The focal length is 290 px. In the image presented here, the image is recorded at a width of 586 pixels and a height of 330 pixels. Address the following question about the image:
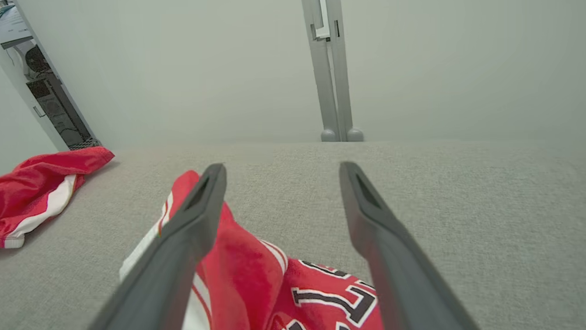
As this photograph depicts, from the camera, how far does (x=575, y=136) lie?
591 mm

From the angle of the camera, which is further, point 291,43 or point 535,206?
point 291,43

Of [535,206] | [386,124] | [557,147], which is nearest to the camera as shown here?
[535,206]

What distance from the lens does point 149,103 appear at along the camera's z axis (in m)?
0.907

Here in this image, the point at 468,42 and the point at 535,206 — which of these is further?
the point at 468,42

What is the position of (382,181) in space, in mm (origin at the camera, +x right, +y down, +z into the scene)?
(104, 19, 346)

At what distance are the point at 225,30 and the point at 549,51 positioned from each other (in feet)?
2.170

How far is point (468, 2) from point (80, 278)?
28.47 inches

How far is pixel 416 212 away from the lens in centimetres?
29.5

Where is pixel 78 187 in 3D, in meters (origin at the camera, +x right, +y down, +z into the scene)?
(-0.380, 0.041, 0.481)

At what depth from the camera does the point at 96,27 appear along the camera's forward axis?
31.10 inches

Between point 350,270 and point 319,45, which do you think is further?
point 319,45

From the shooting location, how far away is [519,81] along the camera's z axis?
56.5cm

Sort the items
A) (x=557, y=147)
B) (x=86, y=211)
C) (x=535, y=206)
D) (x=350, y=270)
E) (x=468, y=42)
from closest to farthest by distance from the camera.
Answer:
(x=350, y=270)
(x=535, y=206)
(x=557, y=147)
(x=86, y=211)
(x=468, y=42)

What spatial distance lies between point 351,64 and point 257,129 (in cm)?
32.5

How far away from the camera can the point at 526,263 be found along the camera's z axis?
0.234 metres

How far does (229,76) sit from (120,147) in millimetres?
638

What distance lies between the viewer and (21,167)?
16.89 inches

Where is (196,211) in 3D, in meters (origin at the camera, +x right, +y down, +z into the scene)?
(-0.029, 0.014, 0.084)

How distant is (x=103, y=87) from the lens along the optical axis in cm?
92.9

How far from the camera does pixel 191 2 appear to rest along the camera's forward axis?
2.178ft

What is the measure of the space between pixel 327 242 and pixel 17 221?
0.433m

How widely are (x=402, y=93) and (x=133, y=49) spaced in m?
0.754
